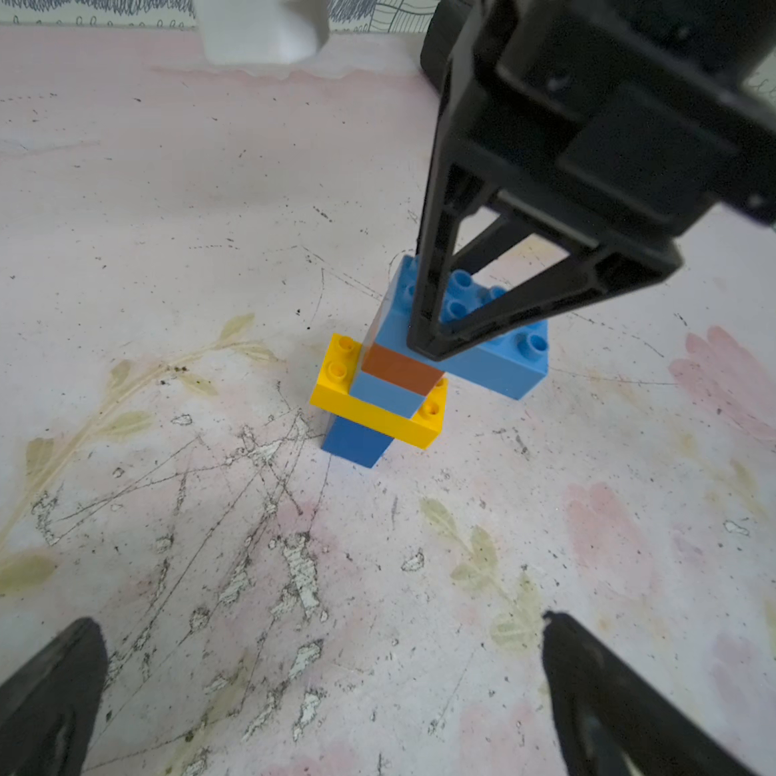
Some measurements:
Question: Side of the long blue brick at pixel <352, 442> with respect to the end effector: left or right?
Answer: right

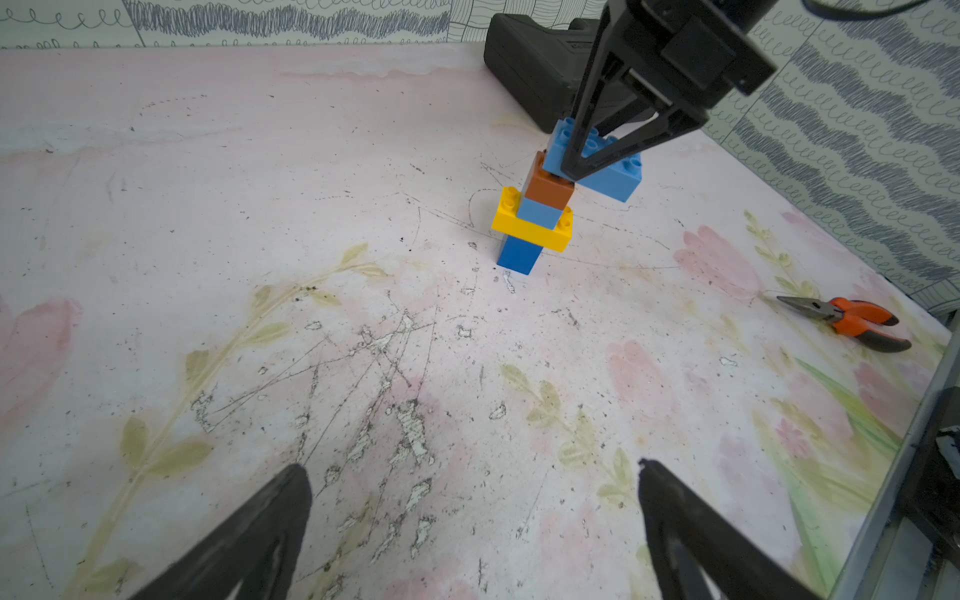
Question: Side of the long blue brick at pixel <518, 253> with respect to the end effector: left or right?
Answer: right

